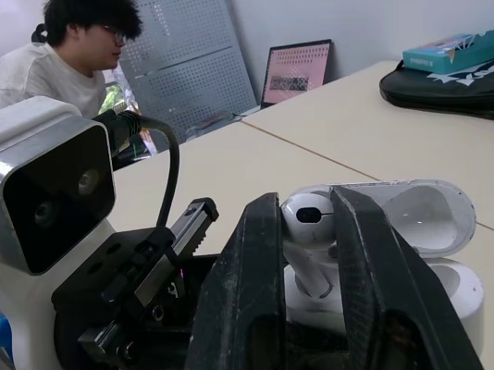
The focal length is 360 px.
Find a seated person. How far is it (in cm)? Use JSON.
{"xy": [67, 34], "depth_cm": 94.3}
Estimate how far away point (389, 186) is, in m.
0.099
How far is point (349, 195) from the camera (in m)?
0.088
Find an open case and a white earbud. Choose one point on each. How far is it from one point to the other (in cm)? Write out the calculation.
Open case: at (447, 263), depth: about 9.5 cm
White earbud: at (304, 215), depth: about 9.3 cm
Gap across the image: about 4.0 cm
Depth gap = 9.5 - 9.3 = 0.2 cm
Total distance = sqrt(gap across the image^2 + depth gap^2) = sqrt(4.0^2 + 0.2^2) = 4.0 cm
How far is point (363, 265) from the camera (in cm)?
6.6
